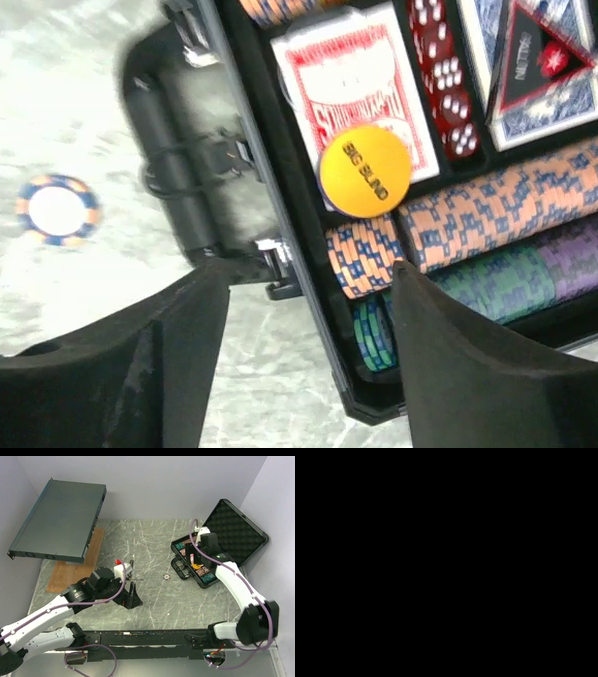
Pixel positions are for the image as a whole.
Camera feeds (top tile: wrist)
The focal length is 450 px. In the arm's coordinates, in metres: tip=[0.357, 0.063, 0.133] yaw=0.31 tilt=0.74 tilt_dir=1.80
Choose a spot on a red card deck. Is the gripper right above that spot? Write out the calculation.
Red card deck: pixel (348, 81)
Where the gripper would land: (303, 229)
Gap right in the picture ≈ 0.024 m
Gap up in the picture ≈ 0.074 m
Picture right, in the arm's axes = (cos(yaw), sin(yaw)) = (cos(0.31), sin(0.31)) = (0.952, 0.305)
Picture up, in the arm's axes = (-sin(yaw), cos(yaw)) = (-0.305, 0.952)
Move = gap right × picture right + gap up × picture up = 0.024 × (0.952, 0.305) + 0.074 × (-0.305, 0.952) = (0.000, 0.078) m
New position = tip + move = (0.357, 0.063) + (0.000, 0.078) = (0.357, 0.141) m
Distance to move = √(0.000² + 0.078²) = 0.078 m
Lined up (within 0.02 m)? 0.078 ≥ 0.02, so no
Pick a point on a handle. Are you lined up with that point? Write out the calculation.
Handle: pixel (180, 164)
Where the gripper would land: (303, 229)
Gap right in the picture ≈ -0.064 m
Gap up in the picture ≈ 0.032 m
Picture right, in the arm's axes = (cos(yaw), sin(yaw)) = (cos(0.31), sin(0.31)) = (0.952, 0.305)
Picture up, in the arm's axes = (-sin(yaw), cos(yaw)) = (-0.305, 0.952)
Move = gap right × picture right + gap up × picture up = -0.064 × (0.952, 0.305) + 0.032 × (-0.305, 0.952) = (-0.071, 0.011) m
New position = tip + move = (0.357, 0.063) + (-0.071, 0.011) = (0.286, 0.074) m
Distance to move = √((-0.071)² + 0.011²) = 0.072 m
Lined up (within 0.02 m)? 0.072 ≥ 0.02, so no
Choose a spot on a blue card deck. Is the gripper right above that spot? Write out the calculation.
Blue card deck: pixel (565, 105)
Where the gripper would land: (303, 229)
Gap right in the picture ≈ 0.145 m
Gap up in the picture ≈ 0.066 m
Picture right, in the arm's axes = (cos(yaw), sin(yaw)) = (cos(0.31), sin(0.31)) = (0.952, 0.305)
Picture up, in the arm's axes = (-sin(yaw), cos(yaw)) = (-0.305, 0.952)
Move = gap right × picture right + gap up × picture up = 0.145 × (0.952, 0.305) + 0.066 × (-0.305, 0.952) = (0.118, 0.107) m
New position = tip + move = (0.357, 0.063) + (0.118, 0.107) = (0.475, 0.170) m
Distance to move = √(0.118² + 0.107²) = 0.159 m
Lined up (within 0.02 m)? 0.159 ≥ 0.02, so no
